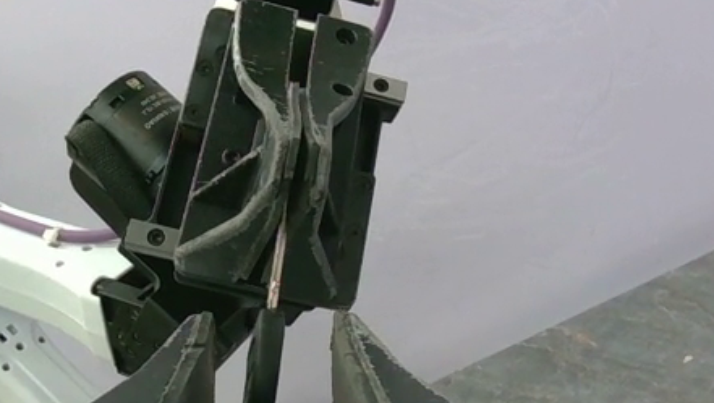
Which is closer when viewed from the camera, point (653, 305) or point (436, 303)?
point (653, 305)

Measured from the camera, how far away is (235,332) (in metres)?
0.367

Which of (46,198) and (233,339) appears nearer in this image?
(233,339)

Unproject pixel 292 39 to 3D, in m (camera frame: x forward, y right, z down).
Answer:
(0.243, -0.023, -0.055)

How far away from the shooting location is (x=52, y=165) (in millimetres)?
734

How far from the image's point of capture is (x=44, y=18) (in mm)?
703

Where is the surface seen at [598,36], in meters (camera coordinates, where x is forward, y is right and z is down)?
(0.801, 0.258, -0.177)

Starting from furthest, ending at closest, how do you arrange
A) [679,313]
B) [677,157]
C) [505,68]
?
[677,157] → [505,68] → [679,313]

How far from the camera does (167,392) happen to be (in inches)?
3.72

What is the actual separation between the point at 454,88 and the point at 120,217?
0.517m

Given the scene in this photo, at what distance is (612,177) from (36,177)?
648 millimetres

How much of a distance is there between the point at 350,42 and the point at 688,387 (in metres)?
0.500

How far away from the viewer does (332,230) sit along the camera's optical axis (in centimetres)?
23.1

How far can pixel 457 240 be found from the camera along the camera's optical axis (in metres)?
0.825

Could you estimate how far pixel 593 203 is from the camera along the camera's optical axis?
2.763 ft

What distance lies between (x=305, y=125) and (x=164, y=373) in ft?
0.286

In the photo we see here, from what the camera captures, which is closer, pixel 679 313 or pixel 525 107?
pixel 679 313

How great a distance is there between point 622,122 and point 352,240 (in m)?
0.666

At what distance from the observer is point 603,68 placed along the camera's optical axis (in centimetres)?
81.0

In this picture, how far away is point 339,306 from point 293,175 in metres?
0.072

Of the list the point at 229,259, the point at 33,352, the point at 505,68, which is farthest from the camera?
the point at 505,68

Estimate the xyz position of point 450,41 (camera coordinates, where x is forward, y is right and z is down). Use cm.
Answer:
(77.7, 9.8, -17.0)

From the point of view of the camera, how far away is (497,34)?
2.571 feet
